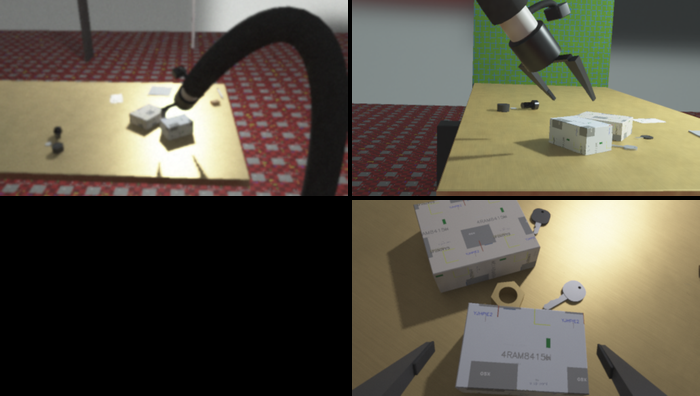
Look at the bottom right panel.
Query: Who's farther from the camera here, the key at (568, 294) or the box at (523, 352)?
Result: key
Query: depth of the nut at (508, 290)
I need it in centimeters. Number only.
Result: 26.9
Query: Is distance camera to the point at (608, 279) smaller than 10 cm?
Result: Nope.
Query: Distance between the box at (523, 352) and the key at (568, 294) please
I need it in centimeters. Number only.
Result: 11.1
